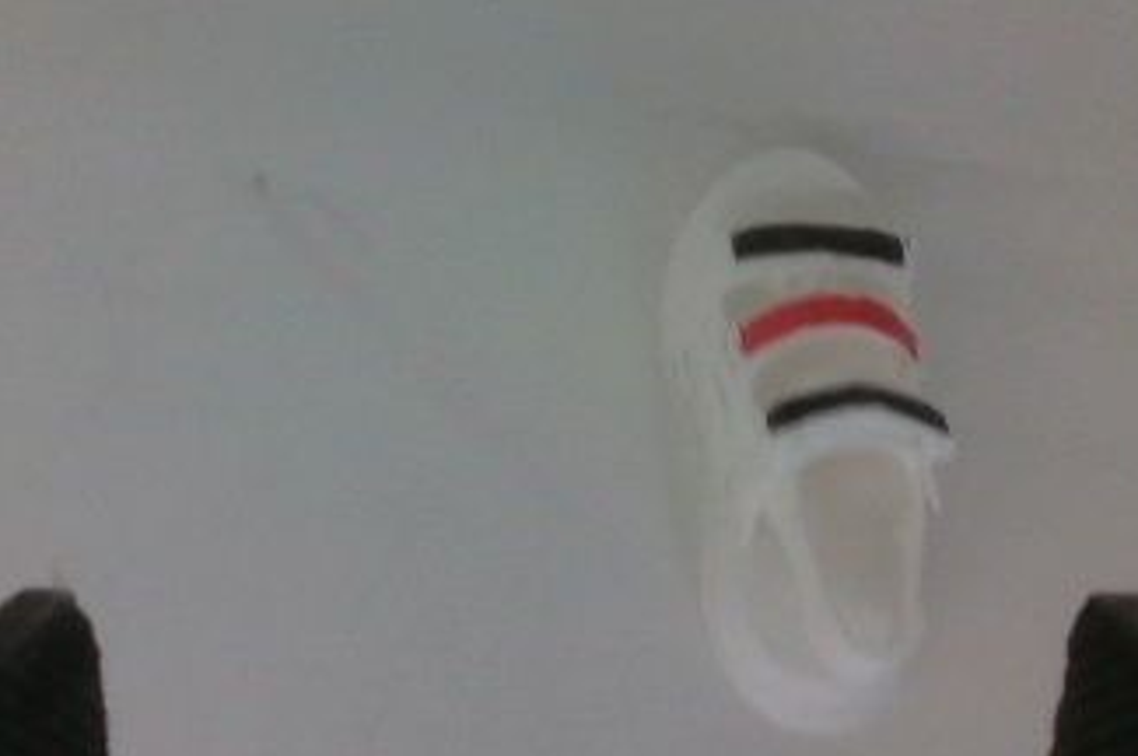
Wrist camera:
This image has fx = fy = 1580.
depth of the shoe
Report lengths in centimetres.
Estimated at 36.9 cm.
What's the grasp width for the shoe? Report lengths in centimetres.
Maybe 5.8 cm.
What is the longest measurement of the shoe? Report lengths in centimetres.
Maybe 14.2 cm.
